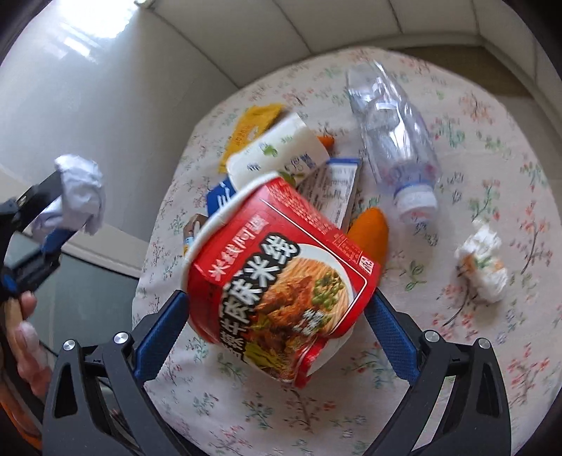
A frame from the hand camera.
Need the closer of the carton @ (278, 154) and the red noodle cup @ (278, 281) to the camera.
the red noodle cup
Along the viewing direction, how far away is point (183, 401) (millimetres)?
206 mm
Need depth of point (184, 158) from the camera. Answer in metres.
0.439 m
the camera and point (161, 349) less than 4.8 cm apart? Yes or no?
no
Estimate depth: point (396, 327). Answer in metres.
0.074 m
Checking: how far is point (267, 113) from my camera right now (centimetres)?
27.4 cm
